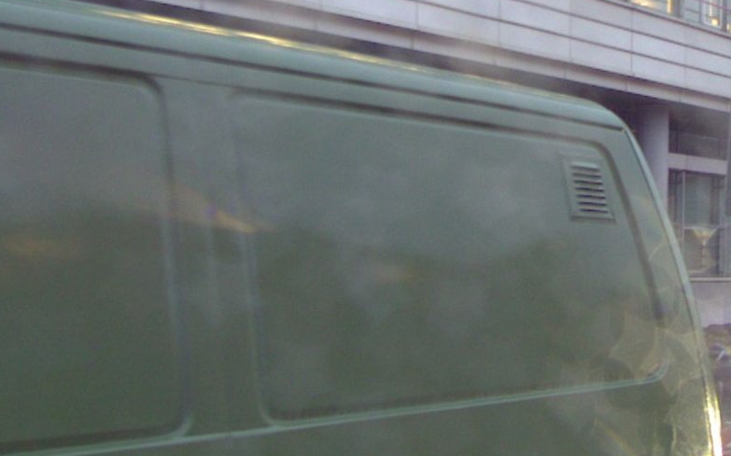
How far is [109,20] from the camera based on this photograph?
147 centimetres

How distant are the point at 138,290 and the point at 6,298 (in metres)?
0.17

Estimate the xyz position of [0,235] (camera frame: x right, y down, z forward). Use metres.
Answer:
(-0.44, 0.01, 1.24)

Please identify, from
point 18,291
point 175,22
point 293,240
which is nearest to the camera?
point 18,291

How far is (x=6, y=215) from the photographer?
125 cm

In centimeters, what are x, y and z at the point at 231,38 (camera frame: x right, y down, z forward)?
(-21, -29, 158)

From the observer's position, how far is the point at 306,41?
5.61 ft

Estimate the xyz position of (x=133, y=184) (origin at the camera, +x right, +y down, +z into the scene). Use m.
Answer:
(-0.34, -0.06, 1.48)

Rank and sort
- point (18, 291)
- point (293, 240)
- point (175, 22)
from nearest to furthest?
point (18, 291)
point (293, 240)
point (175, 22)

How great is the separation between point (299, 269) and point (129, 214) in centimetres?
24

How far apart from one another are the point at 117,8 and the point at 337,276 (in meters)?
0.51

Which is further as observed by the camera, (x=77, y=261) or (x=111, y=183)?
(x=111, y=183)

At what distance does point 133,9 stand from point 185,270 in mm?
463

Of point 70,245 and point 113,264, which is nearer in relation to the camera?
point 70,245

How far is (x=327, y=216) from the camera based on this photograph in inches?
64.3

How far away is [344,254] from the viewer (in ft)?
4.83

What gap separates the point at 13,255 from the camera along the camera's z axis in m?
1.22

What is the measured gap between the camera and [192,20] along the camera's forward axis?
1.62 metres

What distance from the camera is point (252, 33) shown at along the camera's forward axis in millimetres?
1631

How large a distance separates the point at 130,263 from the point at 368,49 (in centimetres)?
64

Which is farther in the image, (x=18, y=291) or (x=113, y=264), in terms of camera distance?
(x=113, y=264)

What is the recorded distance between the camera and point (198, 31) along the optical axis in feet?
5.06

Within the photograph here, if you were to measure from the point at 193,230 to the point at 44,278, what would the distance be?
19cm
